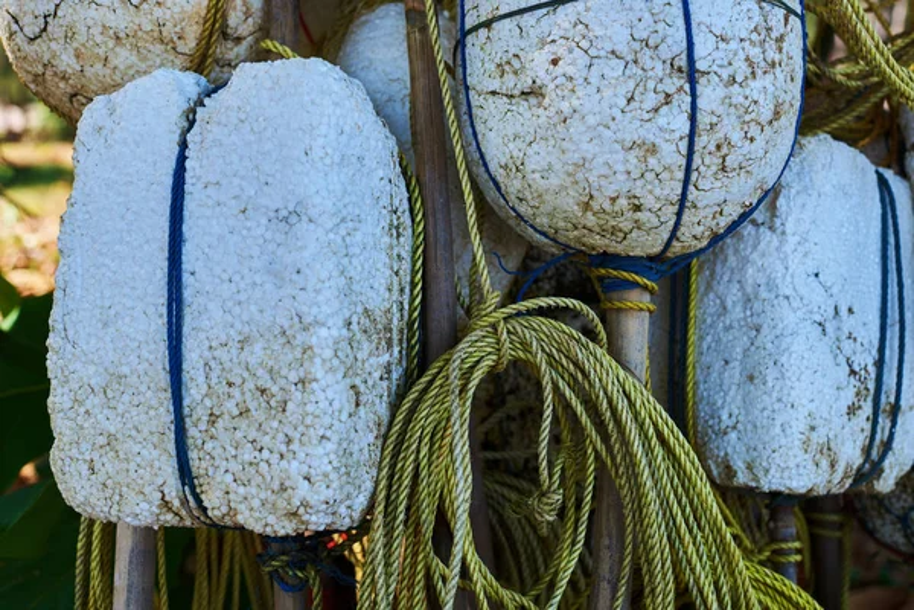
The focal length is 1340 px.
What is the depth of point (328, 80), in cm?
88.2
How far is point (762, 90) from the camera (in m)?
0.881
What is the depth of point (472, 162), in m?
0.955
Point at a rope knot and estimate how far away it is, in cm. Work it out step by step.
Pixel: (303, 561)
Edges: (259, 563), (354, 542)
Span in the image = sqrt((354 - 259)**2 + (563 - 542)**2) = 97 px
Actual span ~ 6.6 cm
Depth = focal length * actual span / span in the image = 1340 * 6.6 / 97 = 91.2 cm
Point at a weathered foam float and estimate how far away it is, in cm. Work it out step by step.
Pixel: (241, 302)
Edges: (195, 522), (264, 64)
Span in the image = sqrt((264 - 195)**2 + (522 - 64)**2) = 463 px
Actual span ~ 29.8 cm
Depth = focal length * actual span / span in the image = 1340 * 29.8 / 463 = 86.2 cm
